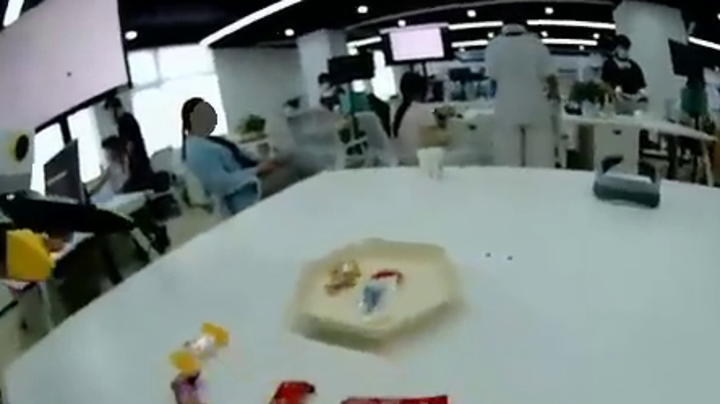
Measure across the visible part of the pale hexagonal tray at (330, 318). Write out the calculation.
Actual size ≈ 22.0 cm
Edges: (292, 327), (448, 259)
Size in the image = sqrt((448 - 292)^2 + (327 - 259)^2) = 170 px
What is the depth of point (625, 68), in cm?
246.9
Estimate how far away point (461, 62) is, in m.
5.061
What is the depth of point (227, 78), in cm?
491.4
